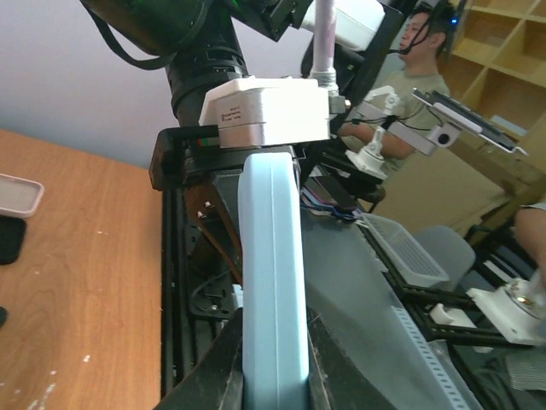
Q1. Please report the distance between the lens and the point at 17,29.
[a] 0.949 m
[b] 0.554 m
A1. [b]

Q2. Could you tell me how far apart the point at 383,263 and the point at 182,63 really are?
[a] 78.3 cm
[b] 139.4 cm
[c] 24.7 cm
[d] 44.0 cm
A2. [a]

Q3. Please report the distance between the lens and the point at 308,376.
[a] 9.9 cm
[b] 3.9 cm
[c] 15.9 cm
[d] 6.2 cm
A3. [d]

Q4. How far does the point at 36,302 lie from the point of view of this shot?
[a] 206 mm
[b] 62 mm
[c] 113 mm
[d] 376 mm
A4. [d]

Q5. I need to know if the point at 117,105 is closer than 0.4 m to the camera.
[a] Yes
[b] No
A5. [b]

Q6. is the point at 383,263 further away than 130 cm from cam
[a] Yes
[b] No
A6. [b]

